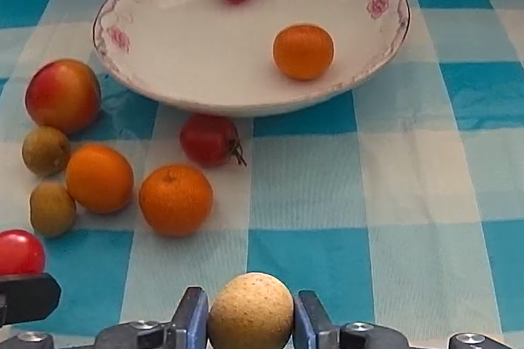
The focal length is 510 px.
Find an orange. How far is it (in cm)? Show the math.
Location: (175, 193)
Edges: (138, 200), (212, 200)
Span in pixels = 212 − 138 = 74 px
Physical span ≈ 3.4 cm
Distance from the camera = focal length × physical span ÷ span in pixels = 510 × 3.4 ÷ 74 = 23.4 cm
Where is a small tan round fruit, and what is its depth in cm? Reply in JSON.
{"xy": [252, 311], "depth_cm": 12.9}
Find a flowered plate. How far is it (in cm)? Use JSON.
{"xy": [195, 51], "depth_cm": 30.2}
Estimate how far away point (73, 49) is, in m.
0.325
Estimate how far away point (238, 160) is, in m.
0.259
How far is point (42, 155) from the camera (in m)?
0.252
